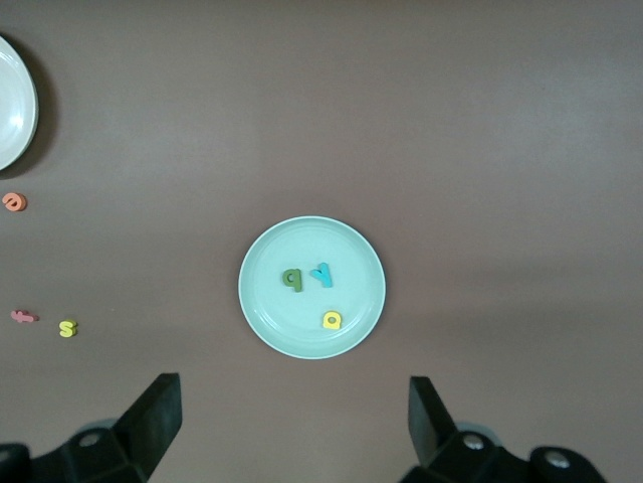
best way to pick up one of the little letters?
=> Gentle pinch by its edges
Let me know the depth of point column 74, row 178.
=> 0.542 m
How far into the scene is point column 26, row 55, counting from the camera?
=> 0.521 m
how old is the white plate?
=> Can't tell from the photo
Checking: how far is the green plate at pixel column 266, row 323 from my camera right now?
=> 0.552 m
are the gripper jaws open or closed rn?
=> Open
